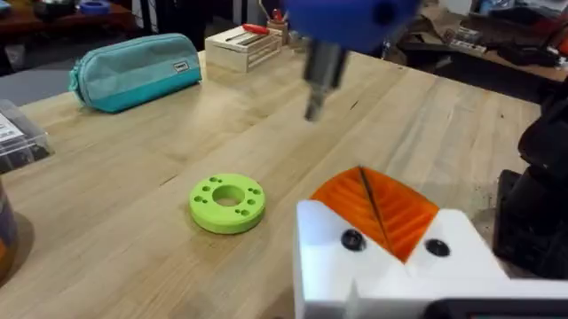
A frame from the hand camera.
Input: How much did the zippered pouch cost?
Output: Can't tell from the photo
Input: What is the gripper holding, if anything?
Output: Nothing that can be seen
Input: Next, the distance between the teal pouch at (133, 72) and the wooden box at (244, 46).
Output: 243 millimetres
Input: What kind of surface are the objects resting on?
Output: They are on a light wooden tabletop.
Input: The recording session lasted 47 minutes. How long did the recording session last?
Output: 47 minutes
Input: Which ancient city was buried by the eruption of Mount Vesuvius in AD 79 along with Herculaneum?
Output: The Roman city of Pompeii was buried by that eruption.
